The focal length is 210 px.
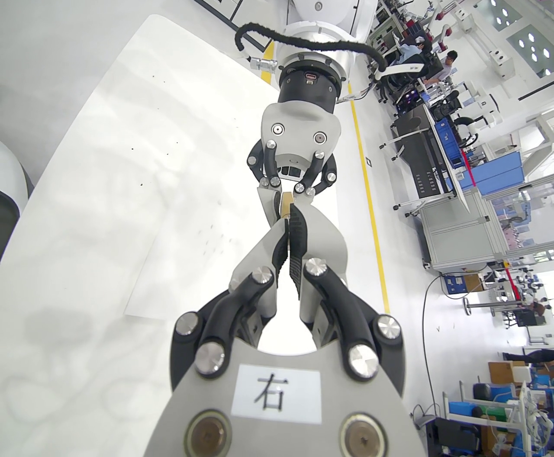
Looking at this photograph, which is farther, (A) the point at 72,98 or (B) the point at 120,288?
(A) the point at 72,98

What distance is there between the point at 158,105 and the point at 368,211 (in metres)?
2.210

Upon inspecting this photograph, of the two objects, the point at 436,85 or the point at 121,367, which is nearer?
the point at 121,367

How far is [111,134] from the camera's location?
0.327 meters

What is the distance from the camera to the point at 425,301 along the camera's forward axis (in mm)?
2313

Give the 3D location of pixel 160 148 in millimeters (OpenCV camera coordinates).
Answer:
(-206, -125, 366)

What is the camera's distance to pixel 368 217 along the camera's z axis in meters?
2.156

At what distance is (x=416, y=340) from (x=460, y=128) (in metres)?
3.097

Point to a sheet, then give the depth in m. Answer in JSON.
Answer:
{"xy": [185, 268], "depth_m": 0.324}

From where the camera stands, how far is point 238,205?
1.366 feet

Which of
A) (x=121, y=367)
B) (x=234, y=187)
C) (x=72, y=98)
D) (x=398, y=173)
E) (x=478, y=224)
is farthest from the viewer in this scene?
(x=398, y=173)

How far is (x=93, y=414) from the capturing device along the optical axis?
208mm

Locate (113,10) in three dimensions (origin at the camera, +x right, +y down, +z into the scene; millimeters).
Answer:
(-1036, -1338, 1165)

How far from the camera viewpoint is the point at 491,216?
84.80 inches

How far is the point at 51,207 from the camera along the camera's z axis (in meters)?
0.254

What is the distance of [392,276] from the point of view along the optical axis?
206.0 centimetres

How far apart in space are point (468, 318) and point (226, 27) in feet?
16.530

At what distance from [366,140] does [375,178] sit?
24.53 inches
